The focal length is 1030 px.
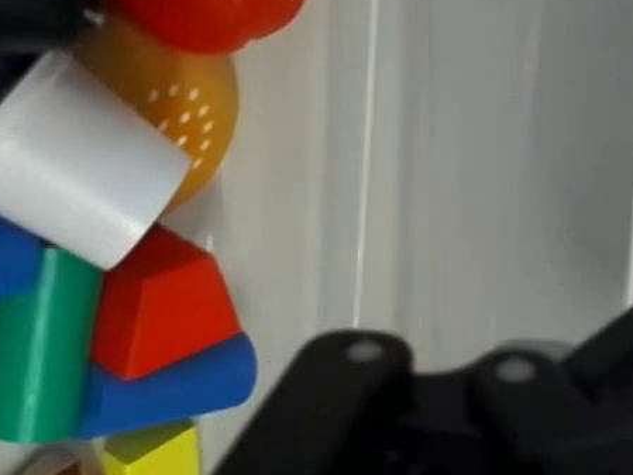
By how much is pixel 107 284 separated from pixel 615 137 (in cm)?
19.7

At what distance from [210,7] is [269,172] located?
0.309 ft

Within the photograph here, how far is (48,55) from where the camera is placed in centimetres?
28.2

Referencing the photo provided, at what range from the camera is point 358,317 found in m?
0.420

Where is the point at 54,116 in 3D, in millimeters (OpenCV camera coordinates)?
(-65, -31, 281)

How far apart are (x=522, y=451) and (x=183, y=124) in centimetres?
22.3

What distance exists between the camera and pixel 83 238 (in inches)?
11.76

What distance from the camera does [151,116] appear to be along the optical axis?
31.0cm

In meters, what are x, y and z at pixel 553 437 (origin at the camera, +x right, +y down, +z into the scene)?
(0.025, 0.021, 0.108)

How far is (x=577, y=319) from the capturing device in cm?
43.7

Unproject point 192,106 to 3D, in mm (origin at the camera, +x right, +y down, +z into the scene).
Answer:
(-35, -39, 315)

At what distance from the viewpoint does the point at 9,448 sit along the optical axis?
36.4 centimetres

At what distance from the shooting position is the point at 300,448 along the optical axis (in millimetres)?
112

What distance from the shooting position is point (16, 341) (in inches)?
12.74

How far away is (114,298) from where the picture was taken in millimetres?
335

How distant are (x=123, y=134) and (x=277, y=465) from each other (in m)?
0.197

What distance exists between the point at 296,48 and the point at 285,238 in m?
0.073
